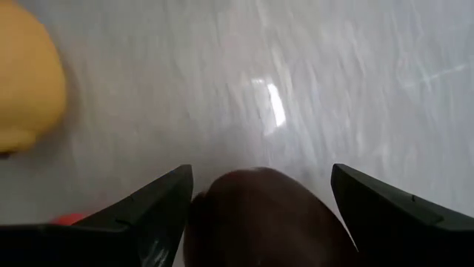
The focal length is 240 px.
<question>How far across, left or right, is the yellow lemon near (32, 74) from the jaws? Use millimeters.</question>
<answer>Looks like 96mm left.</answer>
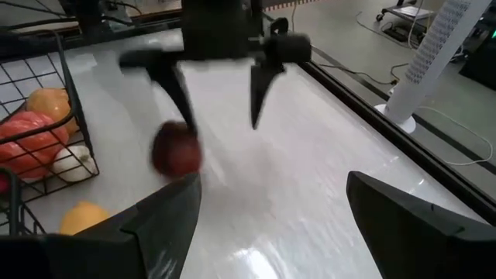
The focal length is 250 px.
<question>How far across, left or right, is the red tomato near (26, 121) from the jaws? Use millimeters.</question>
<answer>Looks like 267mm left.</answer>
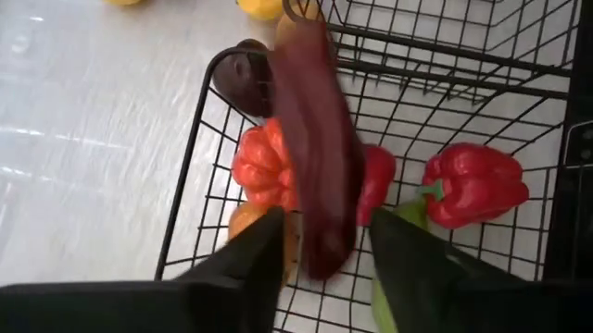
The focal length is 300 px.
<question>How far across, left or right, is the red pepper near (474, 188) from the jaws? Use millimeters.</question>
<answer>Looks like 129mm right.</answer>
